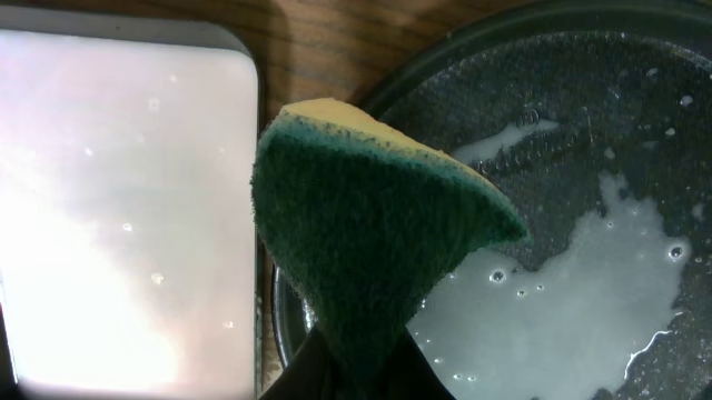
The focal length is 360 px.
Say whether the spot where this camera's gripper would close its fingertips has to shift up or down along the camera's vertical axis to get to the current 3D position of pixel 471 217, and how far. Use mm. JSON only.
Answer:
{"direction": "up", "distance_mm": 30}

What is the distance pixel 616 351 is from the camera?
251mm

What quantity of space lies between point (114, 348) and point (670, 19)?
38.8cm

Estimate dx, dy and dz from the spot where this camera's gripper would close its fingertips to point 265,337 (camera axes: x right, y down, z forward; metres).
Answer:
(-0.062, 0.059, 0.149)

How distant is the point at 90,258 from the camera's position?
0.229 meters

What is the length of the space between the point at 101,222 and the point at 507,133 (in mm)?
253

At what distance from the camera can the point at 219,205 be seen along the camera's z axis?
220 millimetres

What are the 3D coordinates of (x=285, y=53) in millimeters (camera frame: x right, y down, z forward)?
(-41, -82, 201)

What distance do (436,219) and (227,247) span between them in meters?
0.187

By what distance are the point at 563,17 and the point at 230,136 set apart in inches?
7.52

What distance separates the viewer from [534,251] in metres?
0.231

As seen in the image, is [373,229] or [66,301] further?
[66,301]

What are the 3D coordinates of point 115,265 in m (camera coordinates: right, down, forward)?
(-0.157, 0.041, 0.231)

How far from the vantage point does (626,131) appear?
210 mm

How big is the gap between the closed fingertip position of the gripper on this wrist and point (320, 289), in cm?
2.9

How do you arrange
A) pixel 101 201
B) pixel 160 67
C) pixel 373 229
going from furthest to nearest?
pixel 101 201, pixel 160 67, pixel 373 229

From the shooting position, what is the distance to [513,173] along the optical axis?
21.6 cm

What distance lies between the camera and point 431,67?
197 mm

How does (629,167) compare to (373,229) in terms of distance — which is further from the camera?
(629,167)

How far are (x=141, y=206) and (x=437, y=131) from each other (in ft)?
0.604

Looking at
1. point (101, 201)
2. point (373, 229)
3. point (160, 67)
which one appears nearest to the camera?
point (373, 229)

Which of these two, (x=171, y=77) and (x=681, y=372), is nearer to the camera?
(x=171, y=77)

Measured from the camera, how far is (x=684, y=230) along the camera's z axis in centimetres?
22.6

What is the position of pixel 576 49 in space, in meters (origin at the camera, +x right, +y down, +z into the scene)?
(0.120, -0.084, 0.197)

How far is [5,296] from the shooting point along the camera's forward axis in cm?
23.5

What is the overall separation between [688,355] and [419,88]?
10.48 inches

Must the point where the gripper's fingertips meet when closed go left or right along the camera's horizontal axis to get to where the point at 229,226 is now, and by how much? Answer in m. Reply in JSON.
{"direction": "left", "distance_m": 0.079}
